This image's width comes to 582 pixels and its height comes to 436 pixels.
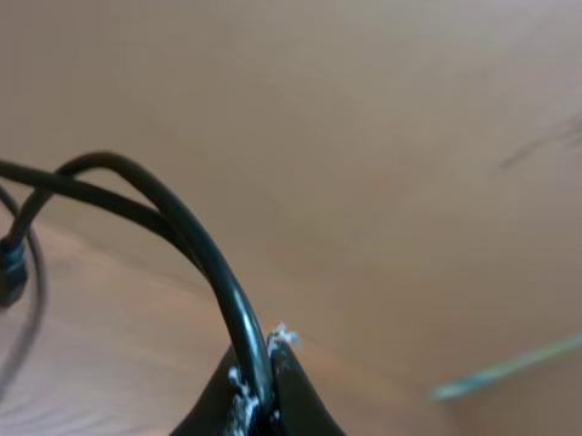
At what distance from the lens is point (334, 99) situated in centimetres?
51.9

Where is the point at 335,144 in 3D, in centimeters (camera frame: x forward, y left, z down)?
(56.5, -6.2, -10.4)

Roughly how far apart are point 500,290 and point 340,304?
33.8 centimetres

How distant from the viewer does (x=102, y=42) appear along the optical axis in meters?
0.435

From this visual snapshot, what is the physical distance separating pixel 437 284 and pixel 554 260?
230 mm

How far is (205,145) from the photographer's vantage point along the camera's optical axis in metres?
0.539

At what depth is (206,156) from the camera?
551mm

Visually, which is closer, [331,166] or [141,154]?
[141,154]

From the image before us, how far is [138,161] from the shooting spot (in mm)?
541

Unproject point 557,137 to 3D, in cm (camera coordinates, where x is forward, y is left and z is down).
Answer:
(60.2, -39.2, -11.9)

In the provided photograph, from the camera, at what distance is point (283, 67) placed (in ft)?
1.582

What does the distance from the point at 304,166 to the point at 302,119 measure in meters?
0.076

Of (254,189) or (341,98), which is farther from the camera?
(254,189)

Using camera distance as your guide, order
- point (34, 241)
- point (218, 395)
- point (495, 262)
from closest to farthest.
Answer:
1. point (218, 395)
2. point (34, 241)
3. point (495, 262)

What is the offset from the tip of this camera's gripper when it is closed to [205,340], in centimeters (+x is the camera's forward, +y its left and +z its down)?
(55.8, 13.7, 17.3)

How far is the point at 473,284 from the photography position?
2.695ft

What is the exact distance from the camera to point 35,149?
0.508 m

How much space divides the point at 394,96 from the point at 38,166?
1.623 ft

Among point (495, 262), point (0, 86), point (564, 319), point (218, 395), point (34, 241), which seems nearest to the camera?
point (218, 395)

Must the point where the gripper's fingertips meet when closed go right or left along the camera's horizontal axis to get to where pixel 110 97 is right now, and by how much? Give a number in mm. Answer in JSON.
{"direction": "left", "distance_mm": 218}

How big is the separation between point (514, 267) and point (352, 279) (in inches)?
12.75

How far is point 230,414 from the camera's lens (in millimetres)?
59

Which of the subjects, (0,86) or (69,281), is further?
(69,281)

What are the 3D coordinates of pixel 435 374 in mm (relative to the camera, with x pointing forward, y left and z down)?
(1079, -388, 422)

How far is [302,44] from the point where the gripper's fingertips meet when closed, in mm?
443

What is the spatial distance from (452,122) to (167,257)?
0.493 metres

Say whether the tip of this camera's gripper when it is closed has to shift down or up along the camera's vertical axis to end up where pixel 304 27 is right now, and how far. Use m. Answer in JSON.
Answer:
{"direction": "up", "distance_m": 0.254}
